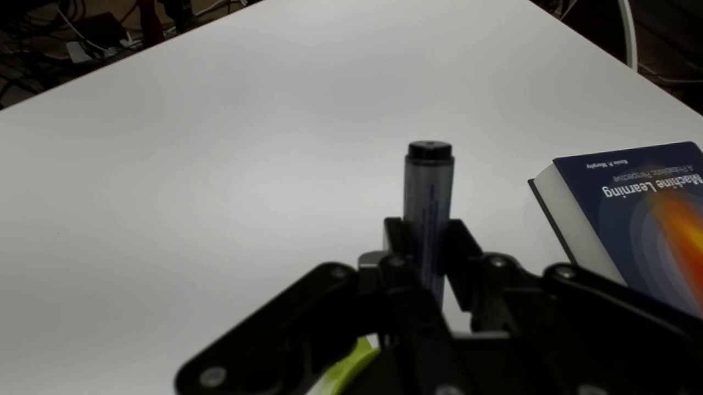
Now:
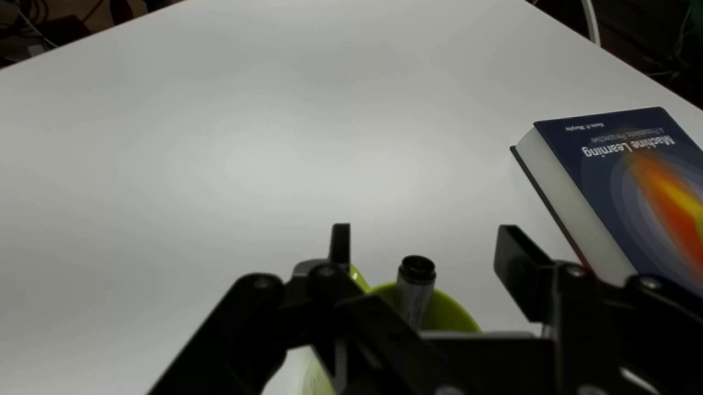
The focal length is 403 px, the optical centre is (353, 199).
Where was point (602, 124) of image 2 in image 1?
[626, 161]
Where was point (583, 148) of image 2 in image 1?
[603, 188]
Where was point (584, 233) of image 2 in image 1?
hidden
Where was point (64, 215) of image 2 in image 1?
[88, 244]
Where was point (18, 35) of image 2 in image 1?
[57, 33]
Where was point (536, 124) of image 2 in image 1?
[555, 160]
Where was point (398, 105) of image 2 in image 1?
[416, 133]
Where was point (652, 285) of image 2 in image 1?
on the gripper
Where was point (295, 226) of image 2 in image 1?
[305, 260]
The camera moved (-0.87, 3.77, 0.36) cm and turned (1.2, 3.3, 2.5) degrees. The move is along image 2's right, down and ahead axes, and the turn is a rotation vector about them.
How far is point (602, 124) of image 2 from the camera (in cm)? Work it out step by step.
Same point in image 1: (626, 161)
Lens distortion: small
Corrected for the turn = (626, 161) rotated by (-1.2, -3.3, -2.5) degrees = (591, 160)
Parallax in y = 160 - 124 = 36 px
Pixels from centre = 160 - 199 = -39 px
Depth = (focal length * move down - pixels from centre * move ahead) / parallax = (403 * 3.77 - (-39) * 0.36) / 36 = (1519.31 - (-14.04)) / 36 = 1533.35 / 36 = 42.6 cm
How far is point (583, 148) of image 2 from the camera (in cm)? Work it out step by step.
Same point in image 1: (603, 188)
Lens distortion: small
Corrected for the turn = (603, 188) rotated by (-1.2, -3.3, -2.5) degrees = (571, 187)
Parallax in y = 187 - 148 = 39 px
Pixels from centre = 187 - 199 = -12 px
Depth = (focal length * move down - pixels from centre * move ahead) / parallax = (403 * 3.77 - (-12) * 0.36) / 39 = (1519.31 - (-4.32)) / 39 = 1523.63 / 39 = 39.1 cm
